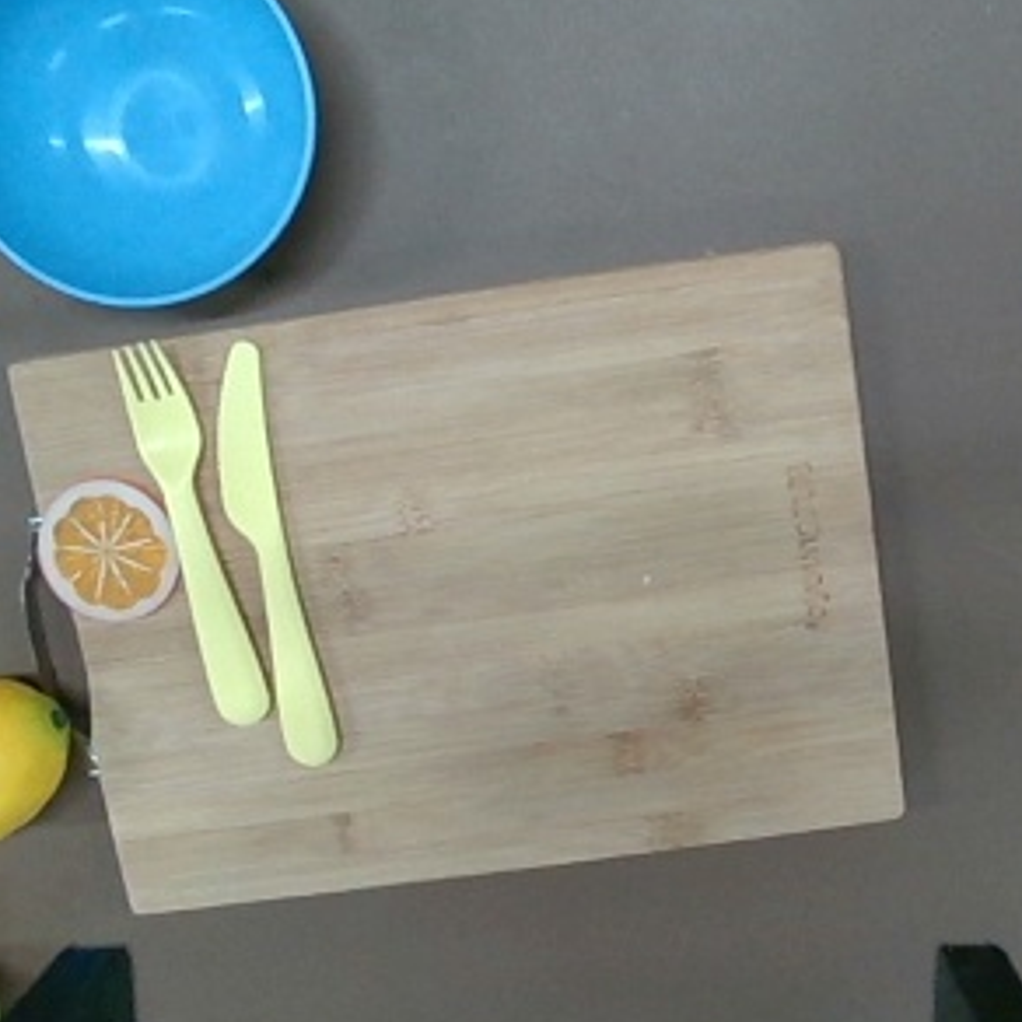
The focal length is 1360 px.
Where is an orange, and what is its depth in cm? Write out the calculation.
Pixel: (103, 537)
Endpoints: (94, 479), (118, 621)
Size in the image = √((118 − 94)² + (621 − 479)²) = 144 px
Physical size ≈ 5.8 cm
Depth = focal length × physical size / size in the image = 1360 × 5.8 / 144 = 54.8 cm
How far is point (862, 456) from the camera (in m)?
0.538
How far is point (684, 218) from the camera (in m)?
0.536
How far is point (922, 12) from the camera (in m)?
0.522
